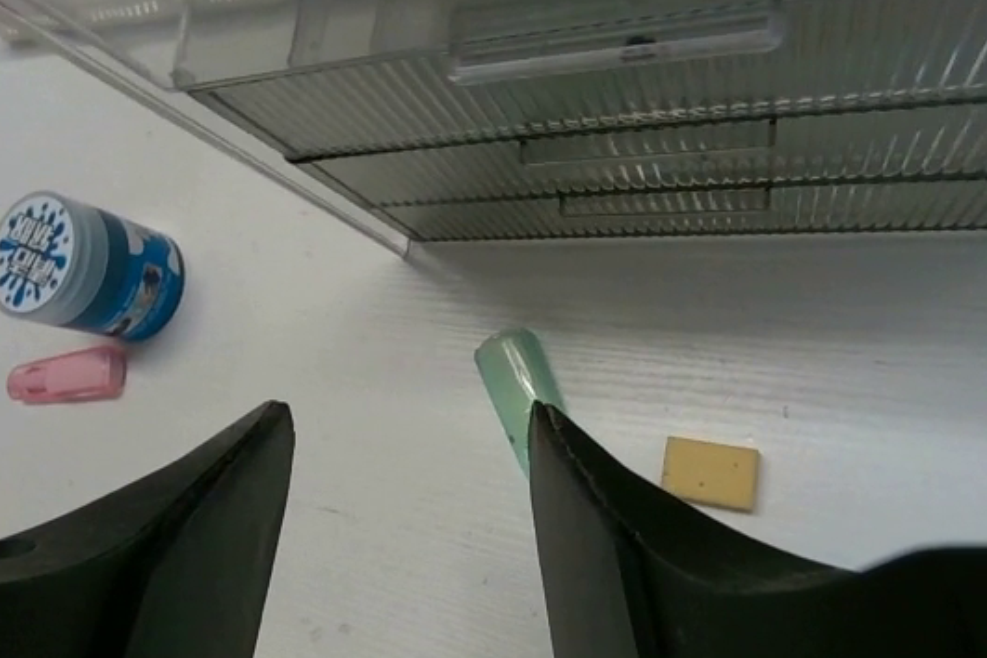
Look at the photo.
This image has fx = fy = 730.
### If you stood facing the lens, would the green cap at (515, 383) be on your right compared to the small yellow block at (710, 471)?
yes

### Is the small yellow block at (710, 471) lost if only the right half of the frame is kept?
no

